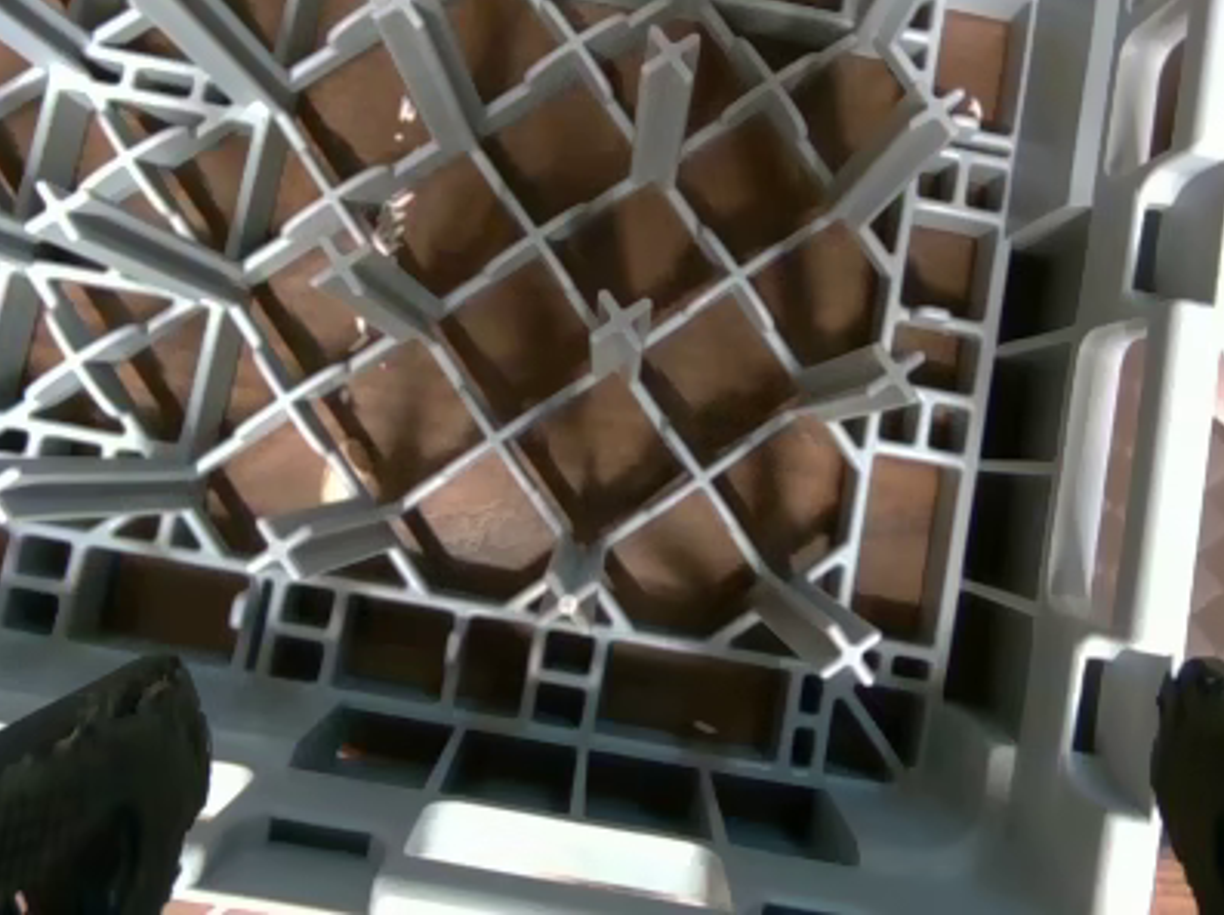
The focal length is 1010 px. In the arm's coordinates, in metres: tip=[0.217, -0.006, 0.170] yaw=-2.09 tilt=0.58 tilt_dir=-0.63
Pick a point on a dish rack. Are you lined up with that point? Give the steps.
Dish rack: at (605, 361)
Going straight down, the gripper lands at: (621, 566)
Offset right in the image ≈ -0.005 m
Offset up in the image ≈ 0.053 m
Image right, in the arm's axes = (cos(yaw), sin(yaw)) = (cos(-2.09), sin(-2.09)) = (-0.496, -0.868)
Image up, in the arm's axes = (-sin(yaw), cos(yaw)) = (0.868, -0.496)
Move = offset right · image right + offset up · image up = -0.005 · (-0.496, -0.868) + 0.053 · (0.868, -0.496) = (0.048, -0.022) m
New position = tip + move = (0.217, -0.006) + (0.048, -0.022) = (0.265, -0.028) m
Distance to move = √(0.048² + (-0.022)²) = 0.053 m
Lined up (within 0.02 m)? 0.053 ≥ 0.02, so no
